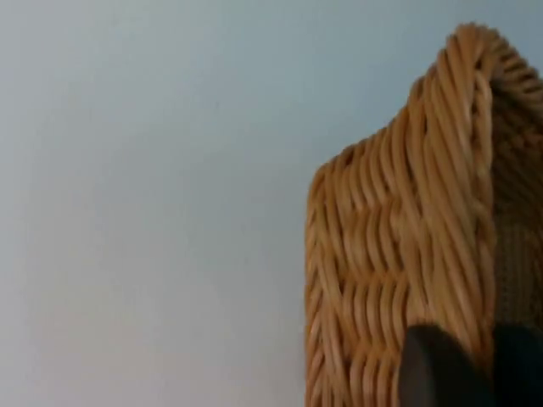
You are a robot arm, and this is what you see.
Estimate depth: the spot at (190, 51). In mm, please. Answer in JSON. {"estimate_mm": 245}
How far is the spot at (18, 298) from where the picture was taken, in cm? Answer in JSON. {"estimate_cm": 19.7}
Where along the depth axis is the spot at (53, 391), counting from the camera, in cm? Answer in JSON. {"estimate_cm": 19.9}
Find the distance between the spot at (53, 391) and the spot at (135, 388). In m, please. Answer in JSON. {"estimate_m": 0.031}
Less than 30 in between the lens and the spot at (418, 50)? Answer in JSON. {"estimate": true}
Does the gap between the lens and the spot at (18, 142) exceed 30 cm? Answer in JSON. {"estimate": false}
